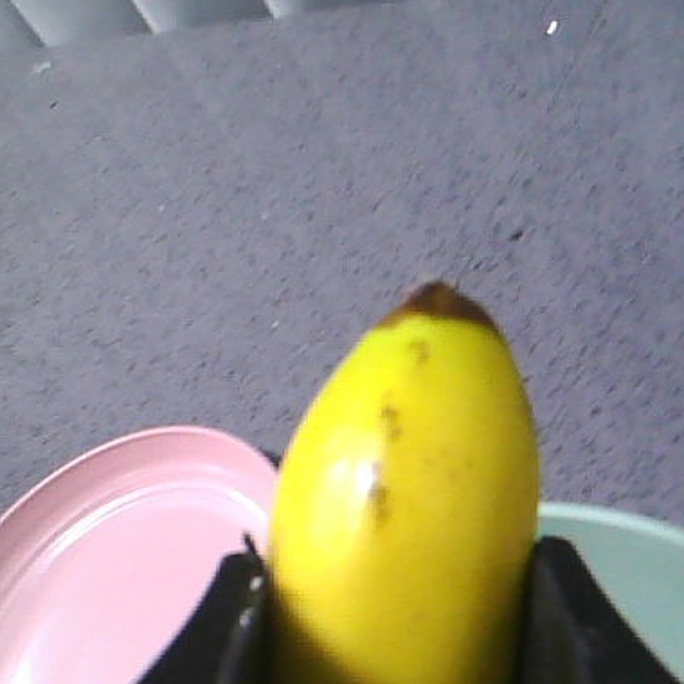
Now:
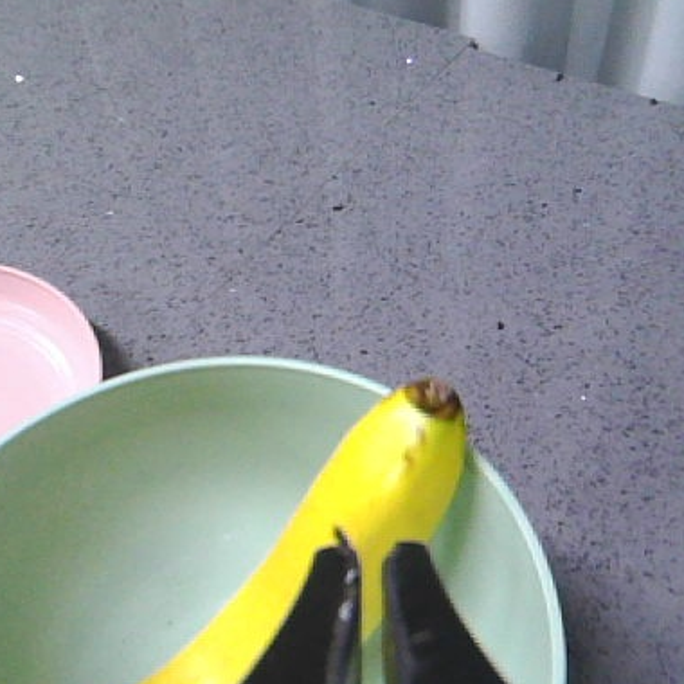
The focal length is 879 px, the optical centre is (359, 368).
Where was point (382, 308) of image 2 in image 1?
[603, 346]
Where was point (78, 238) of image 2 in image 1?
[250, 363]
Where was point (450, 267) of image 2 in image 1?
[675, 265]
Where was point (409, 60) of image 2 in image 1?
[552, 26]
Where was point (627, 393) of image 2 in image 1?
out of view
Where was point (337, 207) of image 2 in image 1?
[515, 235]
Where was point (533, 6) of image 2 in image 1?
out of view
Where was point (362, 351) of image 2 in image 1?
[594, 411]
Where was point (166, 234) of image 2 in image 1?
[336, 330]
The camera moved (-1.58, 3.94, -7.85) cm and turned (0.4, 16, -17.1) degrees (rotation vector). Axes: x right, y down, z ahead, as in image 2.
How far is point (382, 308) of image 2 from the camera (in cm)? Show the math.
Match in image 1: (603, 346)
Lens distortion: small
Corrected for the turn = (603, 346) rotated by (-0.4, -16, 17.1) degrees = (350, 387)
Parallax in y = 387 − 308 = 79 px
Pixels from centre = 387 − 368 = 19 px
Depth = (focal length × move down − pixels from centre × move ahead) / parallax = (879 × 3.94 − 19 × (-7.85)) / 79 = (3463.26 − (-149.15)) / 79 = 3612.41 / 79 = 45.7 cm
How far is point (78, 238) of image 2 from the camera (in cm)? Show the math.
Match in image 1: (250, 363)
Lens distortion: small
Corrected for the turn = (250, 363) rotated by (-0.4, -16, 17.1) degrees = (-5, 296)
Parallax in x = -5 − 78 = -83 px
Pixels from centre = -5 − 359 = -364 px
Depth = (focal length × move right − pixels from centre × move ahead) / parallax = (879 × (-1.58) − (-364) × (-7.85)) / (-83) = (-1388.82 − 2857.4) / (-83) = -4246.22 / (-83) = 51.2 cm
